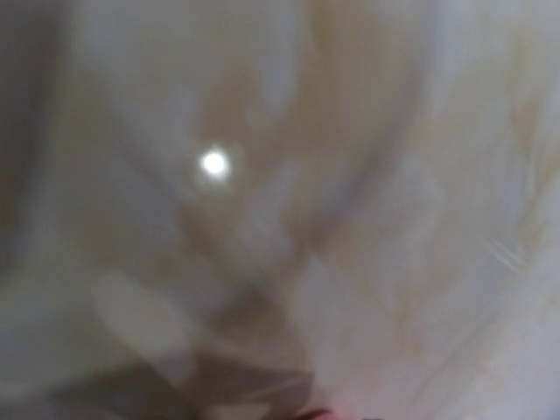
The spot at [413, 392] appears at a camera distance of 5.9 in.
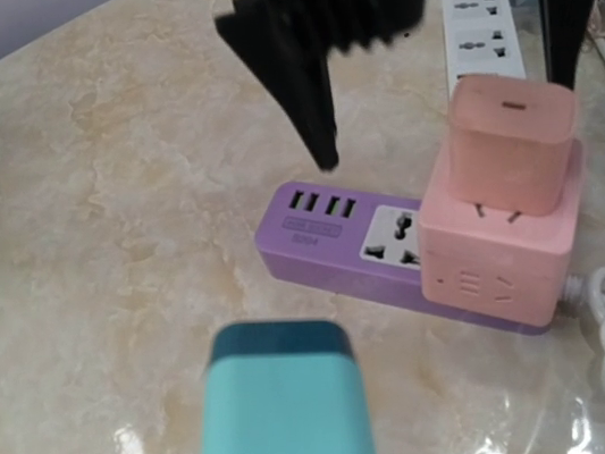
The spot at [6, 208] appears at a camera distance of 17.0 in.
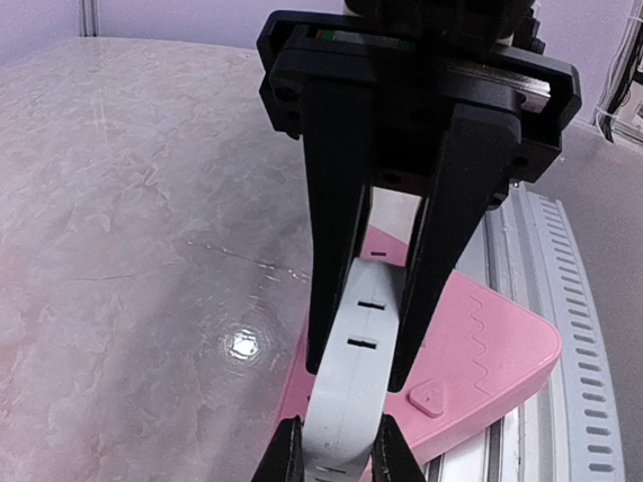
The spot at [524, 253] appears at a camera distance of 10.5 in.
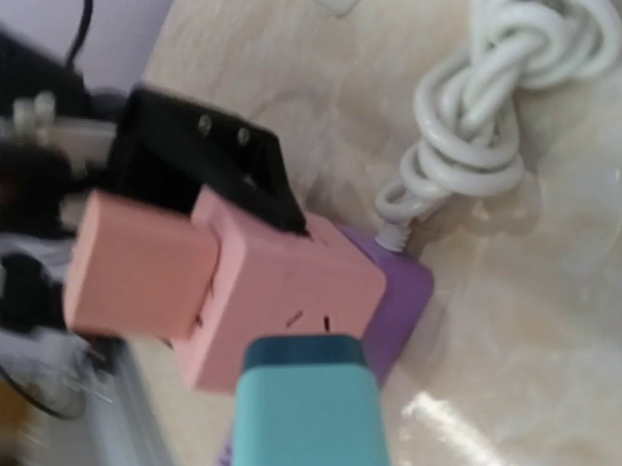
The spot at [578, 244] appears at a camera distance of 6.6 in.
